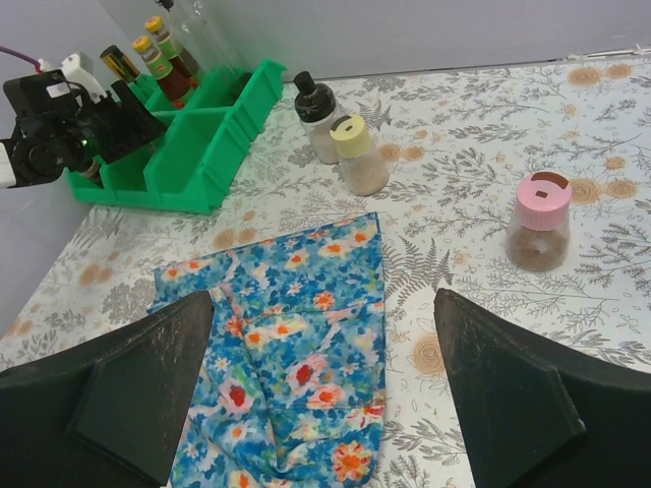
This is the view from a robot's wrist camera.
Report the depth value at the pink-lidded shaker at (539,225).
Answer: The camera sees the pink-lidded shaker at (539,225) at a depth of 14.9 in.
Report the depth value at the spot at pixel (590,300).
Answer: The camera sees the spot at pixel (590,300) at a depth of 16.0 in.
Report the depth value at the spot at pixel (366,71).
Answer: The camera sees the spot at pixel (366,71) at a depth of 29.4 in.
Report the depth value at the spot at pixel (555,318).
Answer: The camera sees the spot at pixel (555,318) at a depth of 16.1 in.
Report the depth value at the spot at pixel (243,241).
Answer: The camera sees the spot at pixel (243,241) at a depth of 24.4 in.
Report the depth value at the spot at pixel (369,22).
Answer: The camera sees the spot at pixel (369,22) at a depth of 26.1 in.
